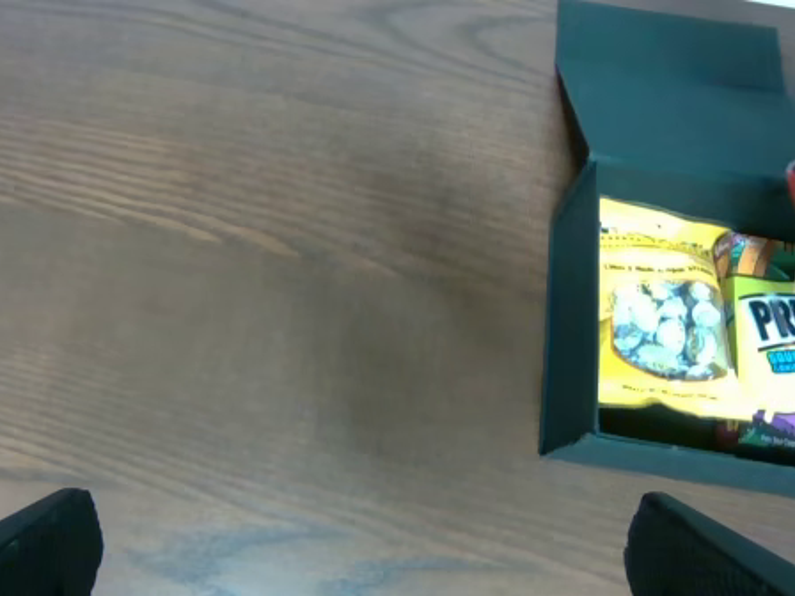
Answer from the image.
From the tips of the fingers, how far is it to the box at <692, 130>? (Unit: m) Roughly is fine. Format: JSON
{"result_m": 0.44}
